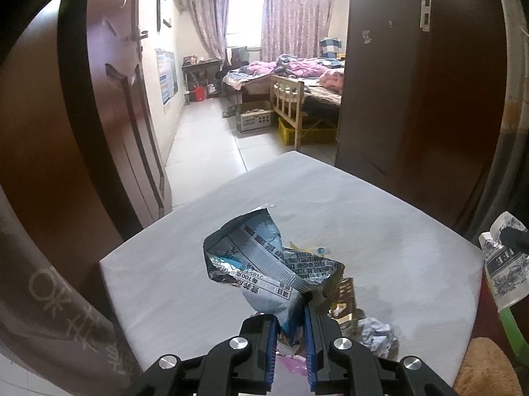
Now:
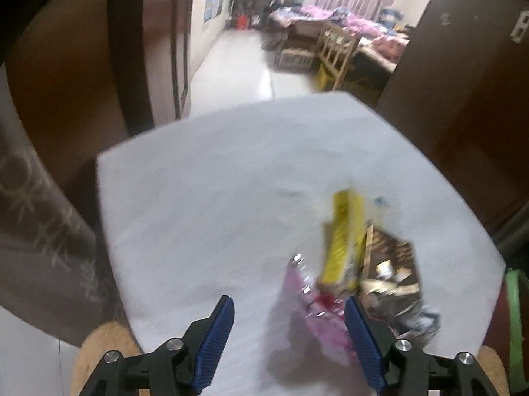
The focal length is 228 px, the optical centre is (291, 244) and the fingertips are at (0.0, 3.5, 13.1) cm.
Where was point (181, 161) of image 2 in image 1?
[166, 255]
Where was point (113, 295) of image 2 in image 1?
[136, 368]
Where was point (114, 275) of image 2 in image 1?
[133, 351]
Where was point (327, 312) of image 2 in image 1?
[292, 351]
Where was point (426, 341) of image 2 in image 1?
[381, 355]
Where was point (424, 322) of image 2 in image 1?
[376, 340]
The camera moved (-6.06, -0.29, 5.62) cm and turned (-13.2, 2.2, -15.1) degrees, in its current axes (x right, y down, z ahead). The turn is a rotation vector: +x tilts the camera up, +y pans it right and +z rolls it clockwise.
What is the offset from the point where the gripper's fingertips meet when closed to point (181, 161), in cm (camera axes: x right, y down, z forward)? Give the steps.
Same point in image 1: (166, 255)
Lens distortion: too large to triangulate
Depth ≈ 24.9 cm
Right of the camera ≈ -13.9 cm
Down from the camera ≈ -10.5 cm
Offset = (right, down, depth) − fingertips = (-13.9, -10.5, 24.9) − (0.0, 3.5, 13.1) = (-13.9, -14.0, 11.8) cm
Is that point where the fingertips would close? no
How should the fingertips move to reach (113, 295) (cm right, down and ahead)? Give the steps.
Same point in image 1: (136, 368)
Lens distortion: too large to triangulate
Depth ≈ 23.4 cm
Right of the camera ≈ -24.2 cm
Down from the camera ≈ 6.9 cm
Offset = (right, down, depth) − fingertips = (-24.2, 6.9, 23.4) − (0.0, 3.5, 13.1) = (-24.2, 3.4, 10.3) cm
Is that point where the fingertips would close? no
